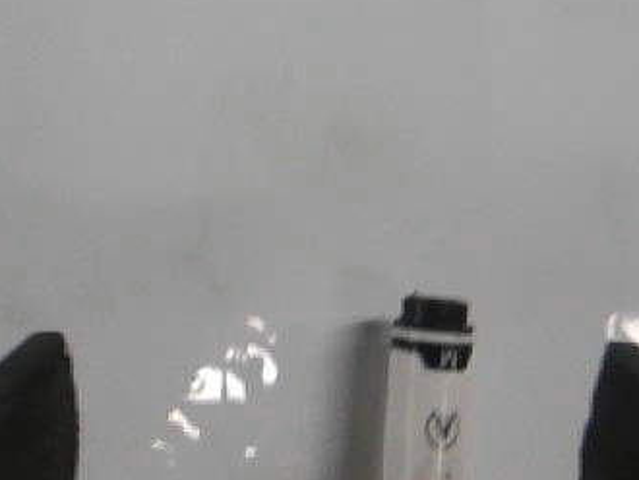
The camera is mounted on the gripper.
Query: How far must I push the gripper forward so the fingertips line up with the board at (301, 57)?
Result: 8.9cm
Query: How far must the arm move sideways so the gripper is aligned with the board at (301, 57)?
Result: 0.6cm left
